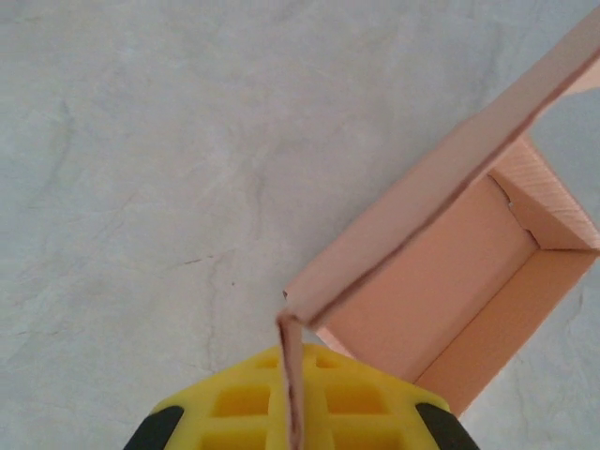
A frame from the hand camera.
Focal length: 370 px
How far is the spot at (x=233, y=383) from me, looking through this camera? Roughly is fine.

7cm

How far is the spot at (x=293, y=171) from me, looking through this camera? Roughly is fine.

25cm

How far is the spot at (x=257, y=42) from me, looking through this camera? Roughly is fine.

26cm

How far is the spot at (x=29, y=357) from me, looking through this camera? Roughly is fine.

22cm

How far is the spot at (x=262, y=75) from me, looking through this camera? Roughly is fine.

26cm

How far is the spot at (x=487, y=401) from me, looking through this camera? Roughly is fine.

23cm

